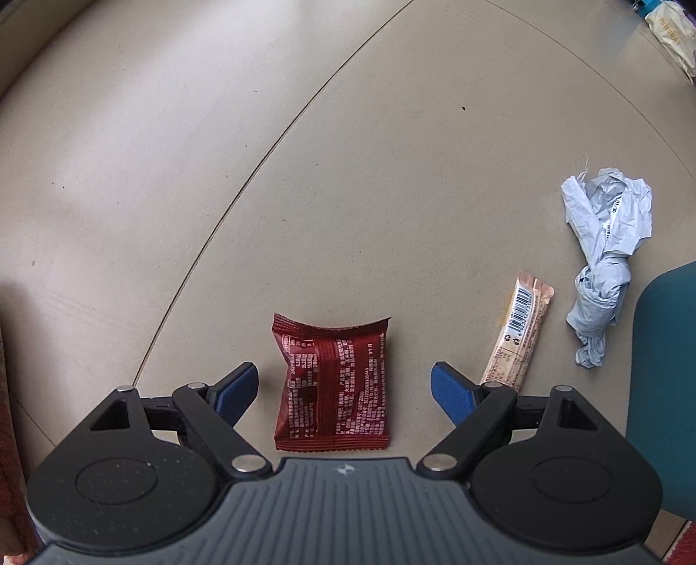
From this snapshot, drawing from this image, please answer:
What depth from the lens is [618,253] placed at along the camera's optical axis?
5.76 inches

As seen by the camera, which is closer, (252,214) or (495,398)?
(495,398)

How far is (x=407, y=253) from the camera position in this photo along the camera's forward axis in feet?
0.57

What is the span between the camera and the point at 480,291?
0.17 metres

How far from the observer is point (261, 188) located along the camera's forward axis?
0.564 ft

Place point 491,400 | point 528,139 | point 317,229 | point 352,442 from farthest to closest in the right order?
point 528,139 → point 317,229 → point 352,442 → point 491,400

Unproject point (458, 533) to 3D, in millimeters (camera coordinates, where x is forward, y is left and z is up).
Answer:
(39, -18, -40)

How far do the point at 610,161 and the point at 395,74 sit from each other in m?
0.21

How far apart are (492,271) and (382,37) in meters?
0.20

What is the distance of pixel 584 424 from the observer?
0.07 metres

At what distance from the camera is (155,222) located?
163 mm

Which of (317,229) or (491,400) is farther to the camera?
(317,229)

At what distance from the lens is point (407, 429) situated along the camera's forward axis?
157 mm

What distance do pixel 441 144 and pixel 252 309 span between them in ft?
0.50

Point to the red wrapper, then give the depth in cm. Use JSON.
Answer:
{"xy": [332, 386], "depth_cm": 14.8}

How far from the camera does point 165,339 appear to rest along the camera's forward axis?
154mm

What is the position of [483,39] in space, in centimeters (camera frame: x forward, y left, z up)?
(21.7, -12.8, 23.4)

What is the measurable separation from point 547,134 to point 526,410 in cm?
22.6
